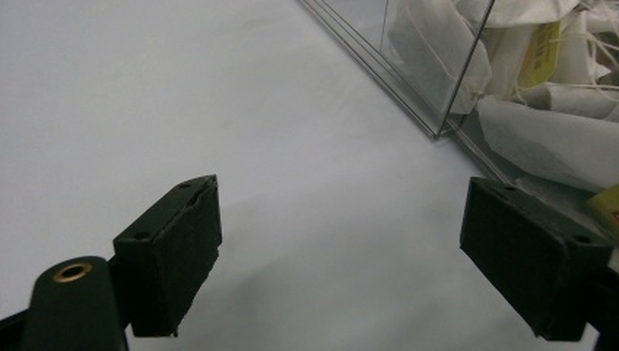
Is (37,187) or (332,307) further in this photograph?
(37,187)

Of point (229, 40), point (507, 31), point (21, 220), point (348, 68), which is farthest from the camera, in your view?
point (229, 40)

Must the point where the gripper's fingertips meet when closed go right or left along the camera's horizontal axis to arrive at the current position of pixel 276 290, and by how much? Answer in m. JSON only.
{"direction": "left", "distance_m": 0.021}

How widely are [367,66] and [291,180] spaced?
0.090m

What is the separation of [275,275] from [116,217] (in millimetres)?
74

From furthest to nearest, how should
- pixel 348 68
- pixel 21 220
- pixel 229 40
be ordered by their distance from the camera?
pixel 229 40 > pixel 348 68 > pixel 21 220

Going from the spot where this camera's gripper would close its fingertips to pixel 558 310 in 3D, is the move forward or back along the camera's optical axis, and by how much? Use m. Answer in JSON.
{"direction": "back", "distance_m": 0.048}

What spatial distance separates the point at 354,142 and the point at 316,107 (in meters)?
0.031

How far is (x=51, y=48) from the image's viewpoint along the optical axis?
21.1 cm

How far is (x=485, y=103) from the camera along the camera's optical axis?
0.121 meters

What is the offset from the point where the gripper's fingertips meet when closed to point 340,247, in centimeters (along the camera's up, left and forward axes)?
(-2.0, -0.2, 0.8)

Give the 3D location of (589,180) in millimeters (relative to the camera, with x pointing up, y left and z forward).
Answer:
(-1, -85, 96)

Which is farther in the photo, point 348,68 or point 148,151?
point 348,68

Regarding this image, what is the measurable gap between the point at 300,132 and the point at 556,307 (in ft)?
0.388

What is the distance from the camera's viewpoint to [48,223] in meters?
0.133

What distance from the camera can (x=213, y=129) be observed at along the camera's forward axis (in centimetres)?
16.1

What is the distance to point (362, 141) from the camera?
153mm

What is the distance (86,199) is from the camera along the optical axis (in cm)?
13.9

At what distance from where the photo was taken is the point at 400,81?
0.570 ft

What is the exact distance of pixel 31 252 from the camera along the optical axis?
12.5cm

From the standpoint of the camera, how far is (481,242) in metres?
0.087

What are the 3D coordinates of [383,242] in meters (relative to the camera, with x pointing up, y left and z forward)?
(-0.025, -0.028, 0.122)

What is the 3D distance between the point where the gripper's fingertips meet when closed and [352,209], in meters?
0.020

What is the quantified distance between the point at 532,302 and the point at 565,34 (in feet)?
0.271

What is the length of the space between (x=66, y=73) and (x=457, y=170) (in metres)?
0.231

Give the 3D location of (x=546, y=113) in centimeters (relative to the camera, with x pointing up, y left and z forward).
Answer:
(2.0, -7.5, 9.9)
